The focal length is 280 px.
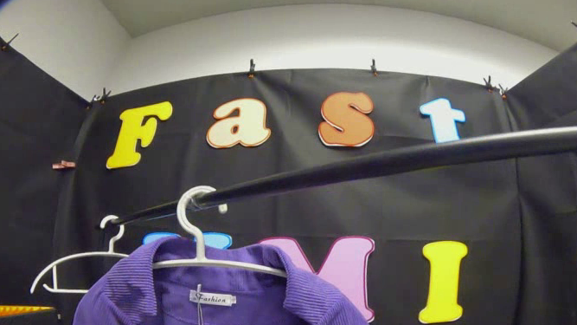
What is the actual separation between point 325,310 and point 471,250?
770 millimetres

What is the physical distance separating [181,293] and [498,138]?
13.87 inches

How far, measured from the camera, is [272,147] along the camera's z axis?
953mm

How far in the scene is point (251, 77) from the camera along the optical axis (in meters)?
1.118

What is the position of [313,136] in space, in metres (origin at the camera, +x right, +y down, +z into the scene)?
(0.085, -0.104, 0.960)

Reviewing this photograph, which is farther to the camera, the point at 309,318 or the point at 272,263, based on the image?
the point at 272,263

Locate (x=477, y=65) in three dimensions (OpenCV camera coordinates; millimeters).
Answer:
(1135, -779, 1370)

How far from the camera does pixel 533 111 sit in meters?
0.834

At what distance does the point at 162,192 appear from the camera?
0.902m

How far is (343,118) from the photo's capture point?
3.234 feet

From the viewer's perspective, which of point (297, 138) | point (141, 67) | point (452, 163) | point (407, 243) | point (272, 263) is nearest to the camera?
point (452, 163)

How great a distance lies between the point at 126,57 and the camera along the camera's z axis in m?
1.606

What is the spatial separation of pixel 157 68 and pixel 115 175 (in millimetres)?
978

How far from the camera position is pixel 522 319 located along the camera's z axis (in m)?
0.568

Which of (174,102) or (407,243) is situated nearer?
(407,243)

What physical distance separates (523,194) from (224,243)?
1.141 meters

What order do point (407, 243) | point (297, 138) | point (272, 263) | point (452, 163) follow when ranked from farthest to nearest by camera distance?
1. point (297, 138)
2. point (407, 243)
3. point (272, 263)
4. point (452, 163)

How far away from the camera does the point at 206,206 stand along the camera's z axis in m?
0.302

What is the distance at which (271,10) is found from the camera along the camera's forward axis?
179.4 centimetres

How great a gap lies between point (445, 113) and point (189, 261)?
1079 mm

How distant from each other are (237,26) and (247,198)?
1.904m

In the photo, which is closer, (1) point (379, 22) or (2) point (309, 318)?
(2) point (309, 318)

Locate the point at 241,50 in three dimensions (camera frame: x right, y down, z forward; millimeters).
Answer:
(-298, -803, 1600)
